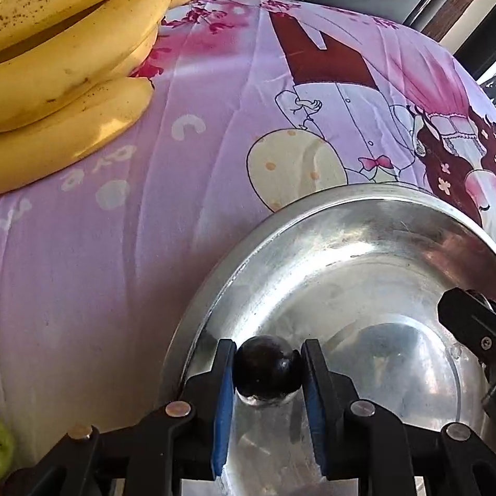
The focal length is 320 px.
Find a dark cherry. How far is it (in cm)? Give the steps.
Pixel: (265, 366)
Endpoints: (267, 335), (267, 402)
Size in the image = 402 - 335 = 67 px
Actual size: about 2.5 cm
Depth = focal length * actual size / size in the image = 320 * 2.5 / 67 = 11.9 cm
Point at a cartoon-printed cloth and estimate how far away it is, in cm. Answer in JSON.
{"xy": [276, 102], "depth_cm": 19.3}
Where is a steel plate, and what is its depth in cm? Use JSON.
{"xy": [352, 267], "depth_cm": 16.8}
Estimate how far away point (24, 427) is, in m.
0.10
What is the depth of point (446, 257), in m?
0.17
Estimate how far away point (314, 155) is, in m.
0.18
